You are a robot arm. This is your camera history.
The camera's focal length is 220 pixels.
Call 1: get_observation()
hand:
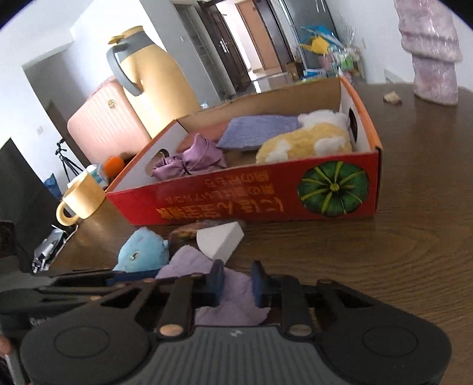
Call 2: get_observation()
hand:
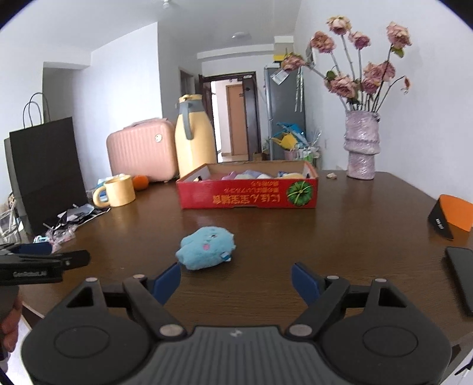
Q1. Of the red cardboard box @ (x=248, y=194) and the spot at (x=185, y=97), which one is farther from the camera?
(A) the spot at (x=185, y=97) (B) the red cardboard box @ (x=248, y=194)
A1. (A) the spot at (x=185, y=97)

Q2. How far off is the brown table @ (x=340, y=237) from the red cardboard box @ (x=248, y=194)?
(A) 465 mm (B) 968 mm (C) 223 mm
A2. (C) 223 mm

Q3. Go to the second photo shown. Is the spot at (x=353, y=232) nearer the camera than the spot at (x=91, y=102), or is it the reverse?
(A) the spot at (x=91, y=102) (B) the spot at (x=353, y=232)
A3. (B) the spot at (x=353, y=232)

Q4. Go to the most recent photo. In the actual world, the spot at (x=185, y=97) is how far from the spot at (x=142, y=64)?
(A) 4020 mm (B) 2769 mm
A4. (B) 2769 mm

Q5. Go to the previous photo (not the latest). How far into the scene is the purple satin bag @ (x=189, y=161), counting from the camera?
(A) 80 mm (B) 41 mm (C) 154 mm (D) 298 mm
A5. (D) 298 mm

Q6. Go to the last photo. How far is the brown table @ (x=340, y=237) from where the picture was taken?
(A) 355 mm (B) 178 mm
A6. (A) 355 mm

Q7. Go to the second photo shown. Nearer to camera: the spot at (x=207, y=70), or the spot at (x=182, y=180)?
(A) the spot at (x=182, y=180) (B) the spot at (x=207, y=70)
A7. (A) the spot at (x=182, y=180)

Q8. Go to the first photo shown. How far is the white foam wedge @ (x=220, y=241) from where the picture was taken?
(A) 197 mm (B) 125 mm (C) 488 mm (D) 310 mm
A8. (A) 197 mm

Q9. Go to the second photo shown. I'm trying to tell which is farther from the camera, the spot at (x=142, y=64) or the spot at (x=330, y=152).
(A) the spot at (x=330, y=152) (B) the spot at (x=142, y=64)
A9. (B) the spot at (x=142, y=64)

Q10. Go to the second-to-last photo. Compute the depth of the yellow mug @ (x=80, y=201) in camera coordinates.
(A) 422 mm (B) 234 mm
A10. (A) 422 mm

